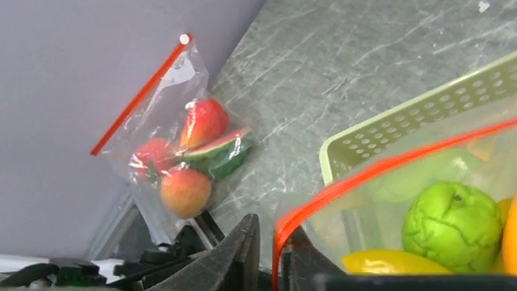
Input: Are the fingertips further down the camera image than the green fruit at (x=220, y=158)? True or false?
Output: True.
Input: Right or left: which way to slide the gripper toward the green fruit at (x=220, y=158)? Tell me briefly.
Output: For alignment with the green fruit at (x=220, y=158), the direction of travel is left.
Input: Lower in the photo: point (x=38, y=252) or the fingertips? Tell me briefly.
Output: Point (x=38, y=252) is lower in the photo.
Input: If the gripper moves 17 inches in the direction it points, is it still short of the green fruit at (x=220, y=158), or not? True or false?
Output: false
